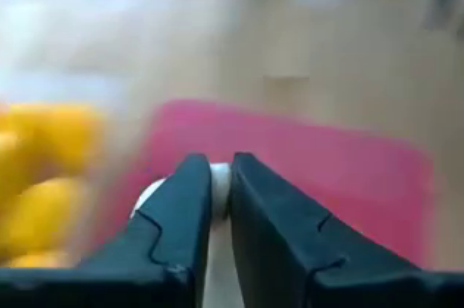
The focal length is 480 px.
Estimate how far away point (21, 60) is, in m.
0.493
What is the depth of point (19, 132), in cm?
36.7
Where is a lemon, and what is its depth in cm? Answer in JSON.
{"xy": [43, 211], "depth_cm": 32.7}
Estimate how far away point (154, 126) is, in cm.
36.0
